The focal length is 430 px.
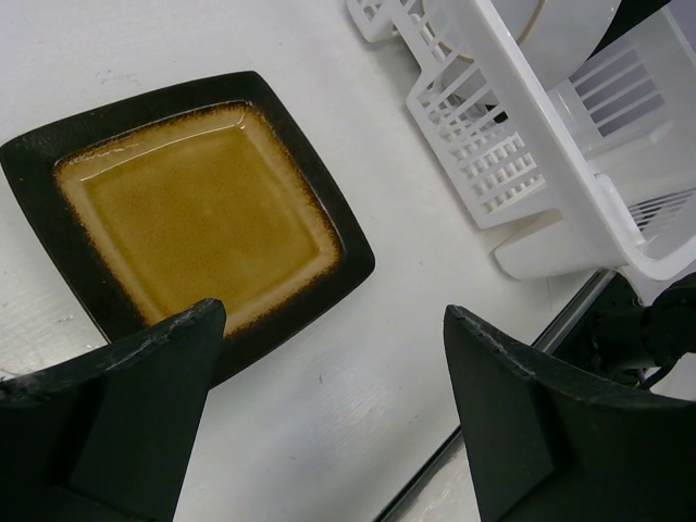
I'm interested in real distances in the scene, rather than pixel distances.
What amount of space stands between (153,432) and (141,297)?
195 mm

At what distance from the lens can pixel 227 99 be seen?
0.33 metres

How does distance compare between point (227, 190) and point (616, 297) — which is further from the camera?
point (616, 297)

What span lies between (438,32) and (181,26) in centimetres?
21.8

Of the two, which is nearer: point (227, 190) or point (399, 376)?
point (227, 190)

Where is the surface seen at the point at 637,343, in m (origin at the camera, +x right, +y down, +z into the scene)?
(0.289, 0.078, 0.422)

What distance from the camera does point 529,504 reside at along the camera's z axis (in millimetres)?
80

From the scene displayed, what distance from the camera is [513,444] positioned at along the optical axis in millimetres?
85

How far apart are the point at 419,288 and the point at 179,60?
0.28 meters

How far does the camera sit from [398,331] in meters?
0.37

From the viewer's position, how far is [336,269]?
13.13 inches

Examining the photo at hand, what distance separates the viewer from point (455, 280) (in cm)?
41.6

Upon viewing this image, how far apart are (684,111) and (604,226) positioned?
0.966 feet

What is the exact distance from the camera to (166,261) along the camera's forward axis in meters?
0.29

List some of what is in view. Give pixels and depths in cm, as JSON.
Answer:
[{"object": "amber plate", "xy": [197, 206], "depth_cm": 31.2}]

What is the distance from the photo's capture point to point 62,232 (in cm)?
25.3

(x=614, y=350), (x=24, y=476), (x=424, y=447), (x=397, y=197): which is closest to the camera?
(x=24, y=476)

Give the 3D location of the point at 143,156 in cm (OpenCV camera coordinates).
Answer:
(-14.4, -7.7, 29.8)
